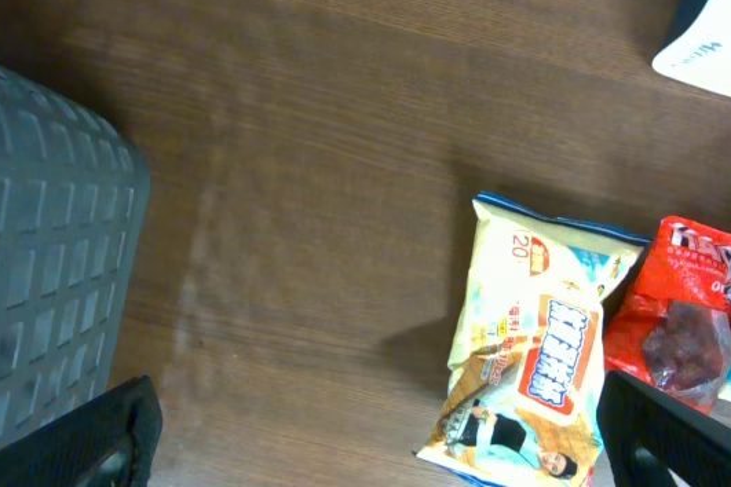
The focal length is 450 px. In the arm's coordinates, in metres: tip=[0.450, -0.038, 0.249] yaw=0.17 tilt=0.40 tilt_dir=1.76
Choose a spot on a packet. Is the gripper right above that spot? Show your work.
Packet: pixel (514, 436)
Spot straight below the gripper: (384, 264)
Offset right in the image ≈ 0.093 m
Offset up in the image ≈ -0.115 m
Image right, in the arm's axes = (cos(yaw), sin(yaw)) = (cos(0.17), sin(0.17)) = (0.986, 0.169)
Image up, in the arm's axes = (-sin(yaw), cos(yaw)) = (-0.169, 0.986)
Move = offset right × image right + offset up × image up = 0.093 × (0.986, 0.169) + (-0.115) × (-0.169, 0.986) = (0.111, -0.098) m
New position = tip + move = (0.450, -0.038) + (0.111, -0.098) = (0.561, -0.136) m
Length of the move = √(0.111² + (-0.098)²) = 0.148 m
Lined up (within 0.02 m)? 0.148 ≥ 0.02, so no
